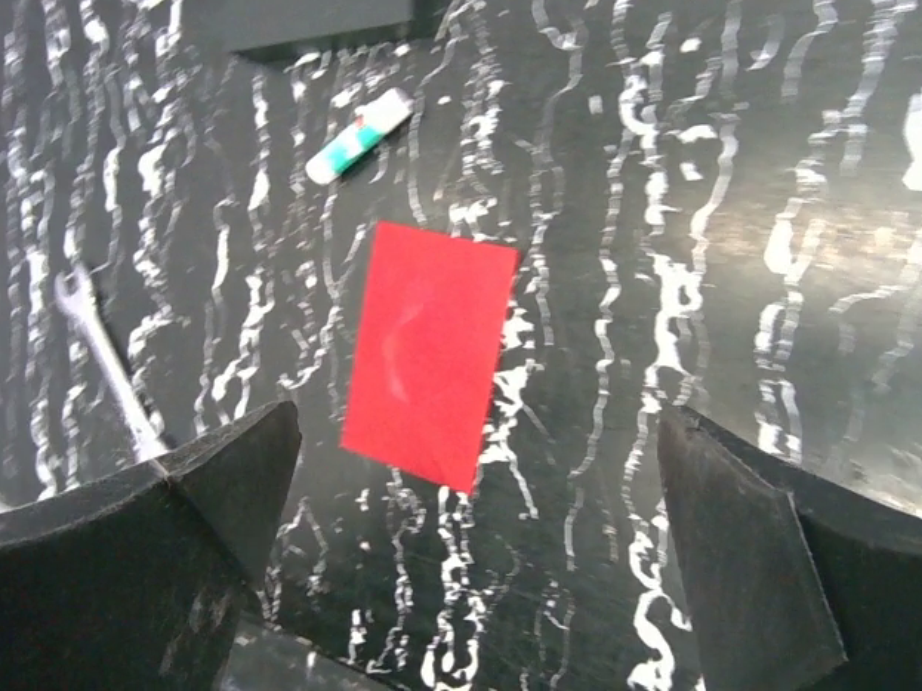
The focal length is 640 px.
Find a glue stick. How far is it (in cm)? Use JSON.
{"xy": [389, 110], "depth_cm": 41.4}
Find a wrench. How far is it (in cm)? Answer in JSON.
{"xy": [73, 287], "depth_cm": 58.7}
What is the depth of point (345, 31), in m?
0.415
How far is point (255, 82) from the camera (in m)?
0.480
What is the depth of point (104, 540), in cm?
7.7
